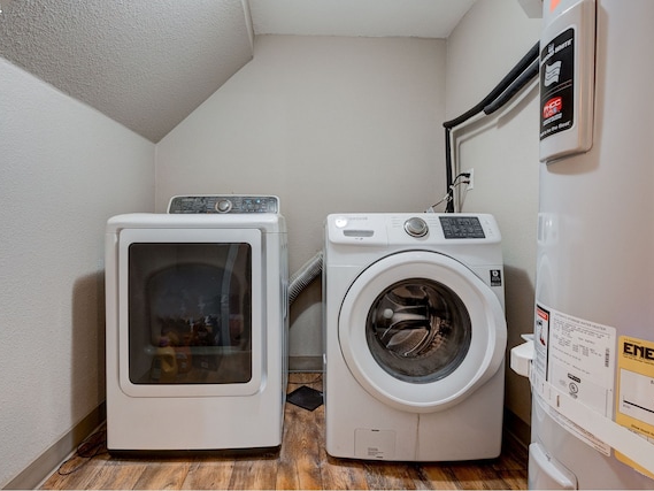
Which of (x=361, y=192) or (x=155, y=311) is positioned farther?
(x=361, y=192)

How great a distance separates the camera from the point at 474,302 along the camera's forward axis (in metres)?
1.16

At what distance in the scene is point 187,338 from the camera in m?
1.19

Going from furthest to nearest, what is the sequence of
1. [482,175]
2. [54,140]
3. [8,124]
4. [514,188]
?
[482,175] > [514,188] > [54,140] > [8,124]

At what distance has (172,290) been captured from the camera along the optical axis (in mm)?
1172

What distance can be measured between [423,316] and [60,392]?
4.38ft

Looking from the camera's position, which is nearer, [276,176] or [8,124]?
[8,124]

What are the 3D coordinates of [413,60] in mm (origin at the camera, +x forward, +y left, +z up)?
(2020, -512, 1104)

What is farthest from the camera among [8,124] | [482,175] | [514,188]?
[482,175]

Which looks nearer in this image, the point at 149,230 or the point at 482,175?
the point at 149,230

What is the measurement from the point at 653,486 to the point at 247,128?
2.02 m

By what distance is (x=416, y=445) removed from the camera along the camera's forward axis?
1.18m

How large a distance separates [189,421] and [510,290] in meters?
1.33

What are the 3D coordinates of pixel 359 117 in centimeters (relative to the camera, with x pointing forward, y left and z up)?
(200, -19, 76)

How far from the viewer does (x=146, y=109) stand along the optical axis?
158 cm

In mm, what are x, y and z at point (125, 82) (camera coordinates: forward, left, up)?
(1338, 817, 662)

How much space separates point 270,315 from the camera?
1178mm

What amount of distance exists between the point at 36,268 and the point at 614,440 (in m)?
1.42

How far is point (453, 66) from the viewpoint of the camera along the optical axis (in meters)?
1.94

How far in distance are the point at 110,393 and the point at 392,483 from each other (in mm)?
999

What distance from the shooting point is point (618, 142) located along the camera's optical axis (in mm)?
463

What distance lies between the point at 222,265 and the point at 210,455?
0.70 meters

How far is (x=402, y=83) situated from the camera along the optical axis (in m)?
2.02
